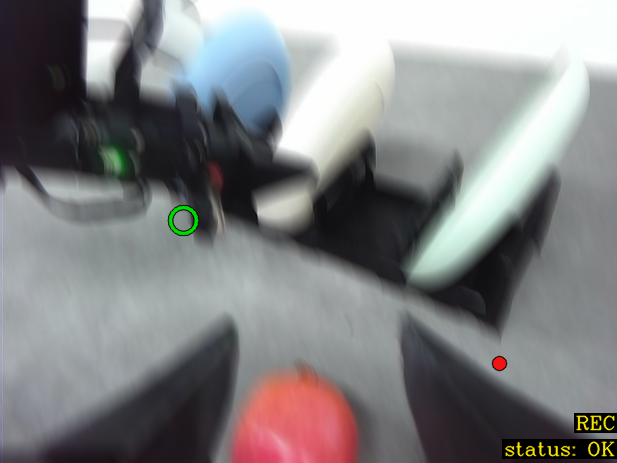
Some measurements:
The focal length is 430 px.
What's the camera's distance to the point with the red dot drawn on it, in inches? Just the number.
12.9
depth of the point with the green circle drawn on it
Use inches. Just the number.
19.7
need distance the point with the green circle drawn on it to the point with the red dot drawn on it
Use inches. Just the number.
14.0
